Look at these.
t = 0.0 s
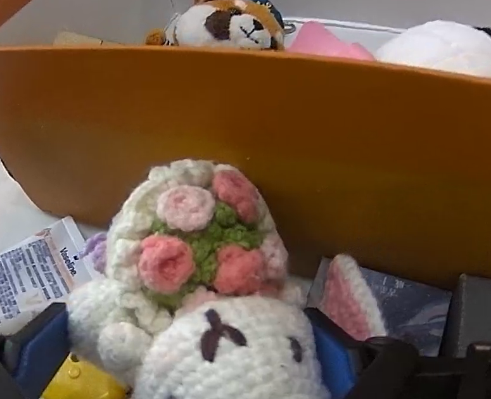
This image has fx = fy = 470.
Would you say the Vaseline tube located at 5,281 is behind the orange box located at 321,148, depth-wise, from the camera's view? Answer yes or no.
Yes.
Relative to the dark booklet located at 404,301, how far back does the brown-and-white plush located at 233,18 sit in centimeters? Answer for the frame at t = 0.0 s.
8.1 centimetres.
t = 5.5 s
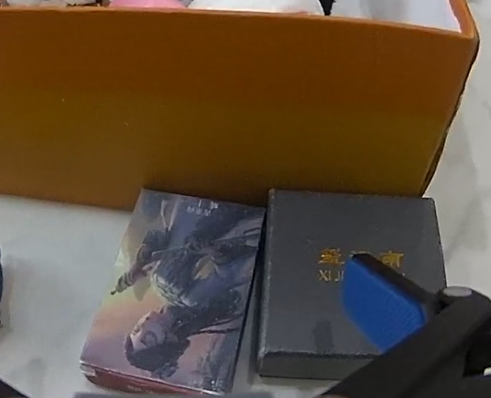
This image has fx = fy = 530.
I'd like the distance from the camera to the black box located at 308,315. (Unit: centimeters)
19.2 centimetres.
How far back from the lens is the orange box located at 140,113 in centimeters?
19.9 centimetres.
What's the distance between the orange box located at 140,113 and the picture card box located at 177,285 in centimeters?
6.9 centimetres.
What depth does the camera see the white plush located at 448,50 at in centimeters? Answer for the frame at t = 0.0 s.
19.7 centimetres.
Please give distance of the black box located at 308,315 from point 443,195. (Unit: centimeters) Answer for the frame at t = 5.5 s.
11.8 centimetres.
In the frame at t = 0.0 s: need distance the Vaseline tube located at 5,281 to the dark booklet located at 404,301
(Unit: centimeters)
18.3 centimetres.
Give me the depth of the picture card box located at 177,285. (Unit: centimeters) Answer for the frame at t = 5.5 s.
20.9 centimetres.
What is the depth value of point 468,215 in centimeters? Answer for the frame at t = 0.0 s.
14.5 centimetres.
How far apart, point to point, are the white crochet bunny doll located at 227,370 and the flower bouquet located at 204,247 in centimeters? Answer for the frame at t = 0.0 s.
3.6 centimetres.
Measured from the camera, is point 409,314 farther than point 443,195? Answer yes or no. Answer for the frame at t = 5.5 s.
No.
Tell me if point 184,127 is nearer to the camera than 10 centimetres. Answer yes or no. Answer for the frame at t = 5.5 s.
No.
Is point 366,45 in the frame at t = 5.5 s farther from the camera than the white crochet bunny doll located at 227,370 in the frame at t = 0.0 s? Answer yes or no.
Yes.
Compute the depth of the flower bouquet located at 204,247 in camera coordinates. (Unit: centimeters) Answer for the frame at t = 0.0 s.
12.6 centimetres.
